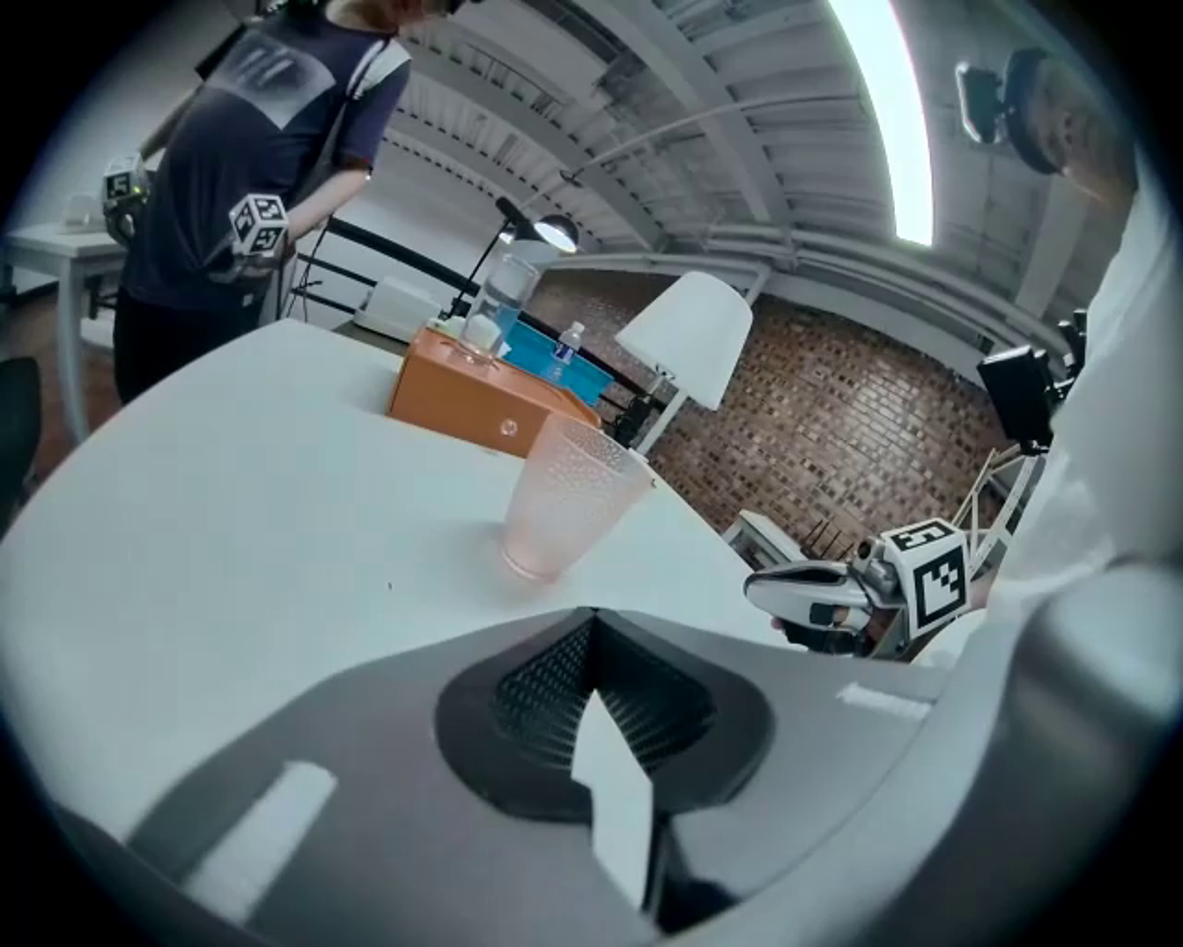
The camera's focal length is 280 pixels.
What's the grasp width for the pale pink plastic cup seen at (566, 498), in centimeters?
6.2cm
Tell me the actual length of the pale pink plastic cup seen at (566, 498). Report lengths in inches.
4.5in
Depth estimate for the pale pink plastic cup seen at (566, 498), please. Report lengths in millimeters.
151mm
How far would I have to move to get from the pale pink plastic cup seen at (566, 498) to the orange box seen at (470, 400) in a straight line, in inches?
7.3in
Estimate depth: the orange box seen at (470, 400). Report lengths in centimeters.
27.0cm
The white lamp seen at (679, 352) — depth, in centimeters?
37.7cm
